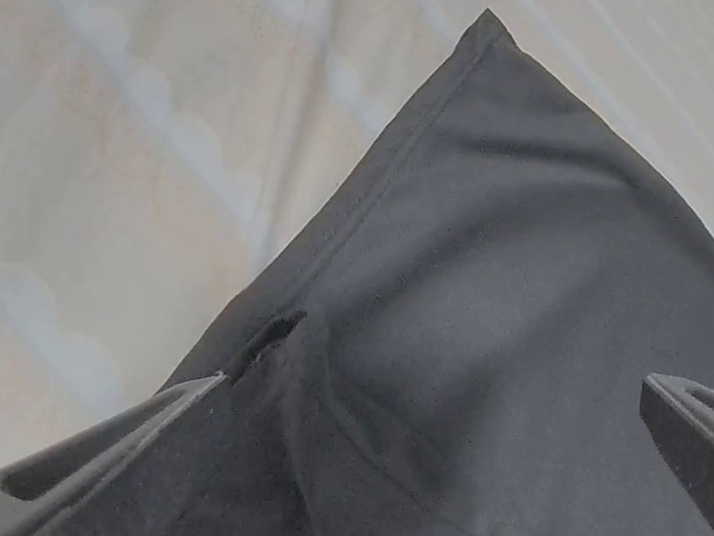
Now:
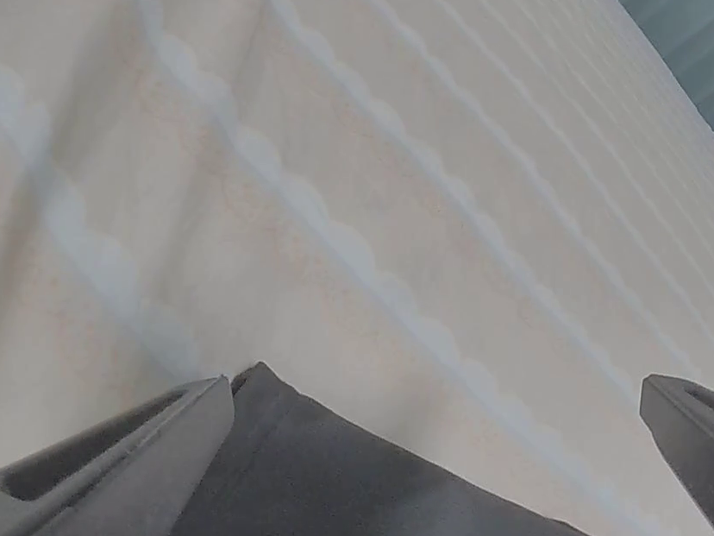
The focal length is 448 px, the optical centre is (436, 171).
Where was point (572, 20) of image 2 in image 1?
out of view
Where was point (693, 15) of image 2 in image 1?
out of view
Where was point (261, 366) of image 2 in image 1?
[481, 25]
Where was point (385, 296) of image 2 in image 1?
[540, 19]
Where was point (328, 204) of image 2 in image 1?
out of view
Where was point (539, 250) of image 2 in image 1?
[635, 34]
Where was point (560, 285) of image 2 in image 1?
[651, 59]
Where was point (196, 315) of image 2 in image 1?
out of view
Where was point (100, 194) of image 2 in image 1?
out of view
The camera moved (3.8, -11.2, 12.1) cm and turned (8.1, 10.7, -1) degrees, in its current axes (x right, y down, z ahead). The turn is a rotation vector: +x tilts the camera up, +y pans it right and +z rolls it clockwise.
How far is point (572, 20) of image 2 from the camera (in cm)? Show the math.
Match in image 1: out of view, so can't triangulate
Depth by eye ≈ 60.0 cm
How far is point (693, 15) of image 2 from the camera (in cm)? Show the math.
Match in image 1: out of view, so can't triangulate
Depth by eye ≈ 119.7 cm
